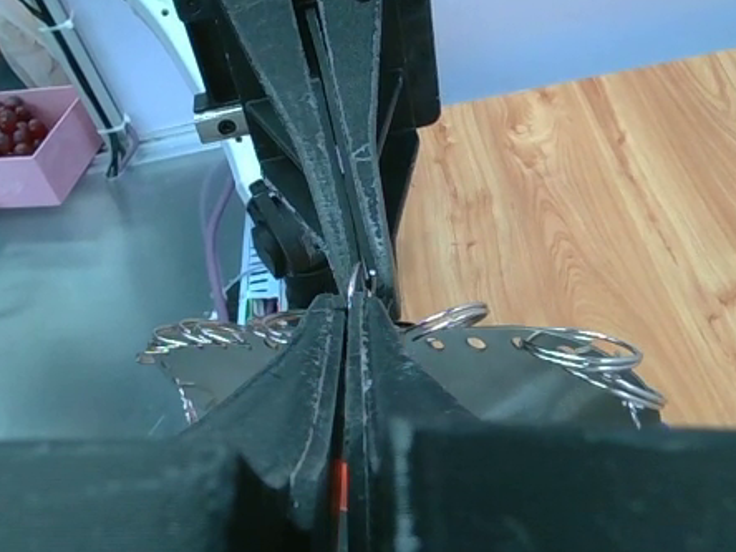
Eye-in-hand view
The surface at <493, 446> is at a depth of three centimetres.
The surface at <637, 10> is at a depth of seventy-nine centimetres.
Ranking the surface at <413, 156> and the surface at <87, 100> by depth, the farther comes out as the surface at <87, 100>.
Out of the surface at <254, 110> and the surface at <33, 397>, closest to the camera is the surface at <254, 110>.
